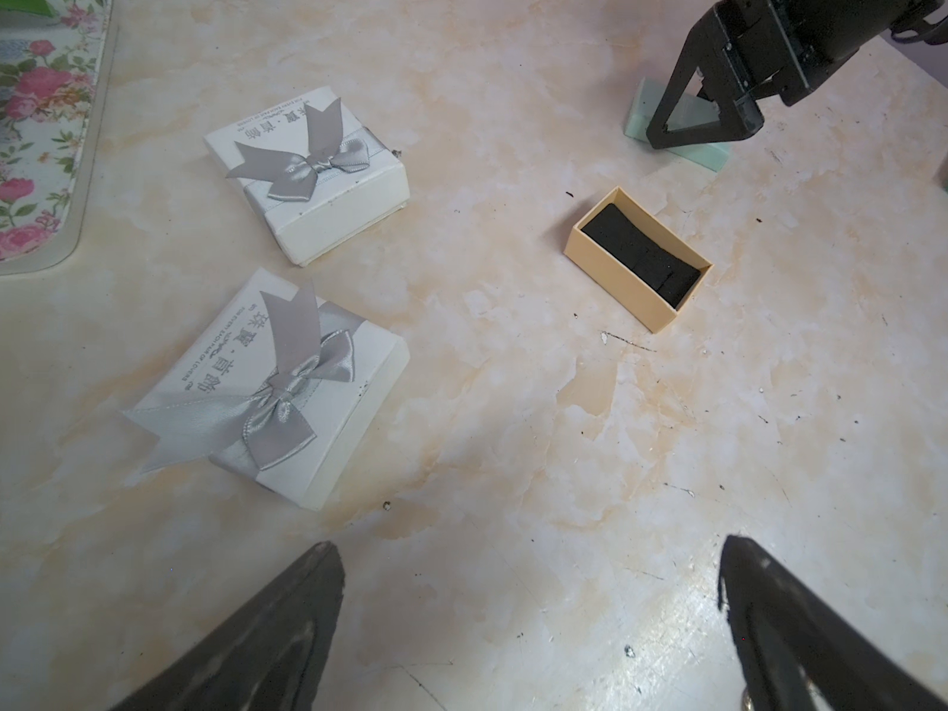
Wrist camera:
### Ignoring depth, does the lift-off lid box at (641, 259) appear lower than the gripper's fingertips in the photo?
No

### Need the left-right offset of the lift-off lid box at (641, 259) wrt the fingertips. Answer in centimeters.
7.1 to the right

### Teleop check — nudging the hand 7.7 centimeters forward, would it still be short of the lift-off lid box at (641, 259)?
Yes

